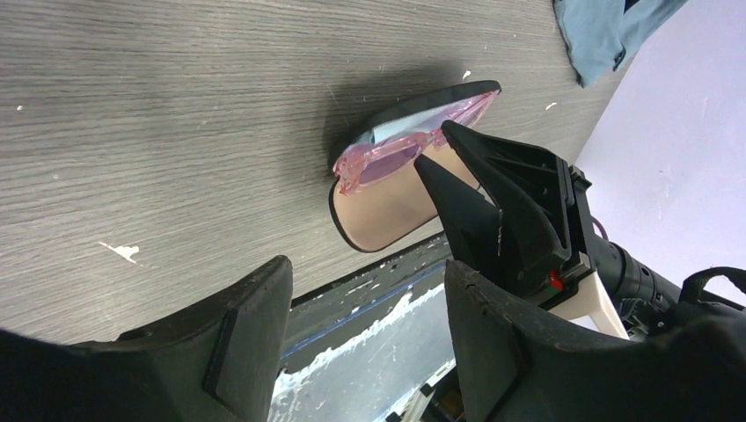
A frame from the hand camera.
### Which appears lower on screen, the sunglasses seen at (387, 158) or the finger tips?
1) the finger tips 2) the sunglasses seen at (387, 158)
1)

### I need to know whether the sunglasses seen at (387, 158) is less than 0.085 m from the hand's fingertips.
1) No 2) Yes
1)

